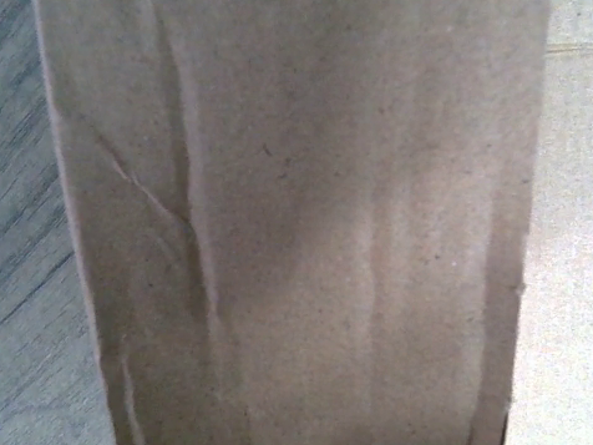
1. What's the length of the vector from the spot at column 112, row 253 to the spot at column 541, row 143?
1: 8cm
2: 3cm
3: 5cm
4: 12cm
4
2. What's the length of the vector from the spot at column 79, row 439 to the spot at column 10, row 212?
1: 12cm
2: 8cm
2
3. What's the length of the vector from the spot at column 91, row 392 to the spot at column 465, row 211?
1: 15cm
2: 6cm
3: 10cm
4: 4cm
1
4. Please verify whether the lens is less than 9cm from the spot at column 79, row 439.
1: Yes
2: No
2
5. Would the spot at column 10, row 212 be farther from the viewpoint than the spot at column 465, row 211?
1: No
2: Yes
2
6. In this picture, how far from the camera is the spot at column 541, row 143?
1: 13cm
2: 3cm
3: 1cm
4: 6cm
1
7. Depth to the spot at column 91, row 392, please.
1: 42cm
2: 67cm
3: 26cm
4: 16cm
4
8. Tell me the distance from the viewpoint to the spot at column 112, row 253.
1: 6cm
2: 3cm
1
